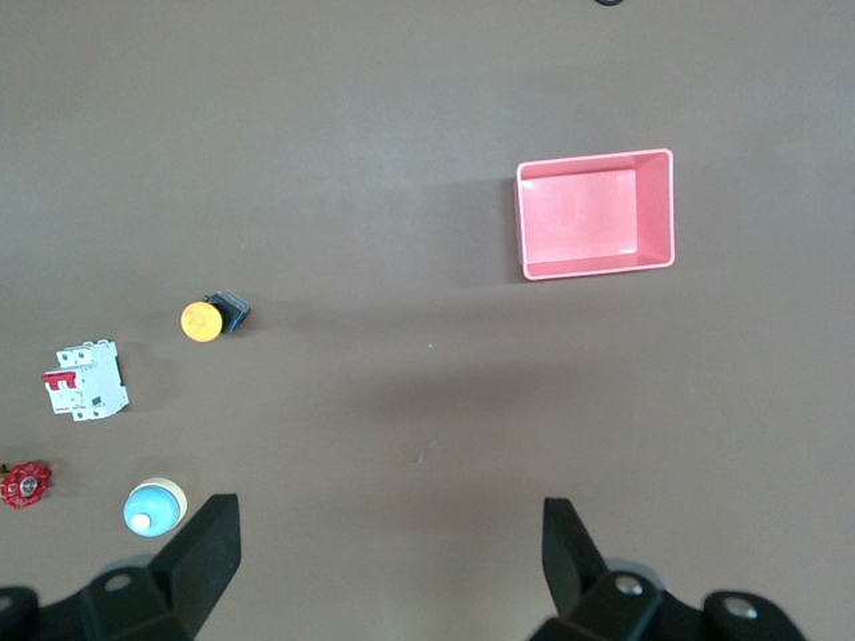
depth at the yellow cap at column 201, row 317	49 centimeters
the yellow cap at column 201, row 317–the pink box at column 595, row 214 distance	41 centimeters
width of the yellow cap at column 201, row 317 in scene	4 centimeters
